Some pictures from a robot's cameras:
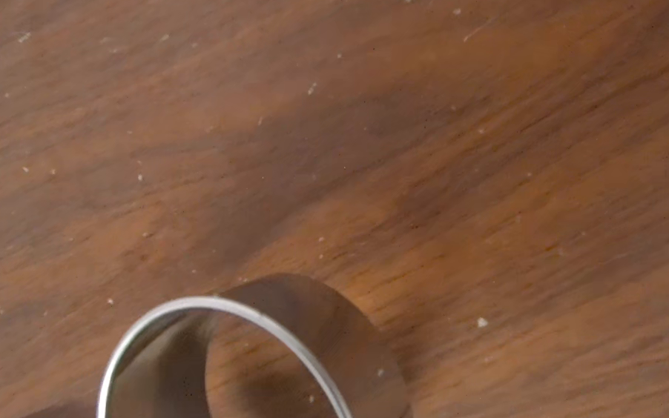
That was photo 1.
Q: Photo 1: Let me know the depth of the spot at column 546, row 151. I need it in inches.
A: 5.7 inches
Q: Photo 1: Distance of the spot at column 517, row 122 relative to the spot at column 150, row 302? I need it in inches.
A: 5.3 inches
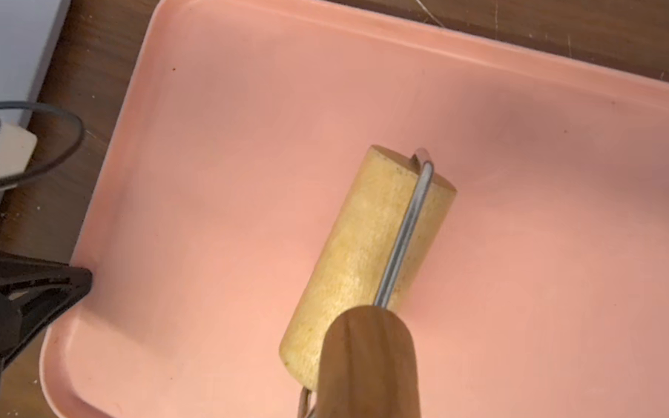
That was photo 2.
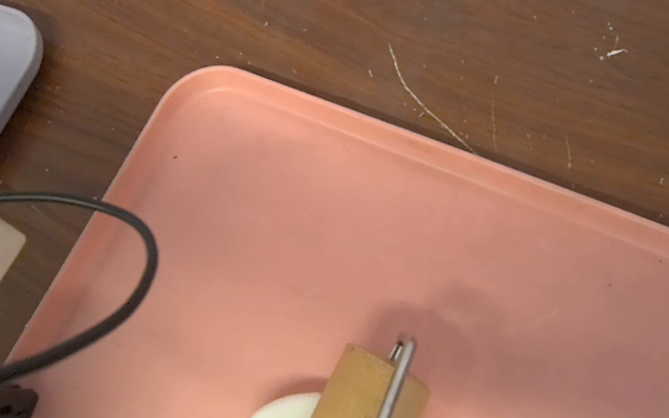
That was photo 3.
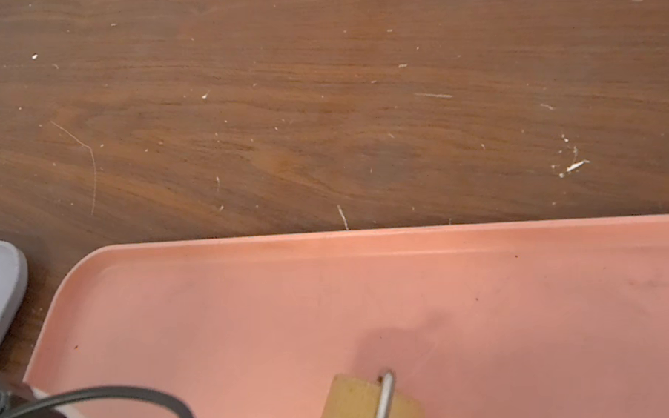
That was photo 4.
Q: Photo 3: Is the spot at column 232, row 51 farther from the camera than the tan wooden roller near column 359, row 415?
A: Yes
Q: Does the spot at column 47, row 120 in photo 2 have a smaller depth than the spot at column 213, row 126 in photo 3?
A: No
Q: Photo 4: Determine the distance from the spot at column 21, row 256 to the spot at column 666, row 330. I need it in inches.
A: 15.2 inches
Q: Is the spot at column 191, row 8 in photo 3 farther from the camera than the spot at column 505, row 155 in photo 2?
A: Yes
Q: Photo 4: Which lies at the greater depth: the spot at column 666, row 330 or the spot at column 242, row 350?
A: The spot at column 242, row 350
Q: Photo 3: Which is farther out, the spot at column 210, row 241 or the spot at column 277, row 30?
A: The spot at column 277, row 30
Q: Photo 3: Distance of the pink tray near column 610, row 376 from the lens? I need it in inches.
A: 9.0 inches
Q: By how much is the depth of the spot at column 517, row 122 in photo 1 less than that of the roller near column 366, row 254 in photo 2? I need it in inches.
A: 1.7 inches
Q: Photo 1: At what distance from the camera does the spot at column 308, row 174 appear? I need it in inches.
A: 6.5 inches
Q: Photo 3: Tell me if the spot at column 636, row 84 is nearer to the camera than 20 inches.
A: Yes
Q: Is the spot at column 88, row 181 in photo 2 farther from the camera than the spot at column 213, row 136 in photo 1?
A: Yes
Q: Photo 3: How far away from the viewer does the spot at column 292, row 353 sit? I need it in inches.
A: 9.8 inches
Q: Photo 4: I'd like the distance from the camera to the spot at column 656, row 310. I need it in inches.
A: 8.4 inches
